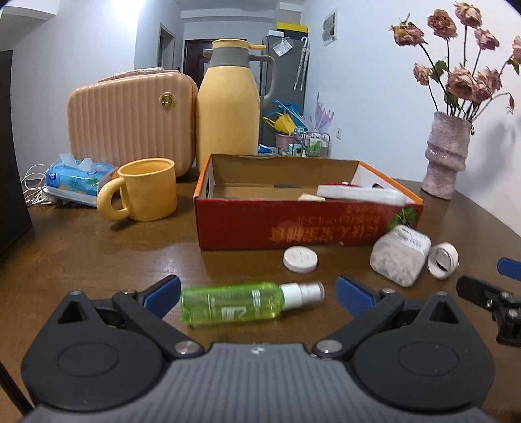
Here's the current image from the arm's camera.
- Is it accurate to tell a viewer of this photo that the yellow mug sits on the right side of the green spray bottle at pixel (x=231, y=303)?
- No.
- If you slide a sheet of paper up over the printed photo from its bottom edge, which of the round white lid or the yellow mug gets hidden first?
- The round white lid.
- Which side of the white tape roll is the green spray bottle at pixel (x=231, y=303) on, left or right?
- Left.
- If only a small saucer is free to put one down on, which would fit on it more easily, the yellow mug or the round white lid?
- The round white lid.
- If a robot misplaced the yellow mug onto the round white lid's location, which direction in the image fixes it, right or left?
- Left.
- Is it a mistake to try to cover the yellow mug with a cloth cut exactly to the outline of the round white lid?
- Yes.
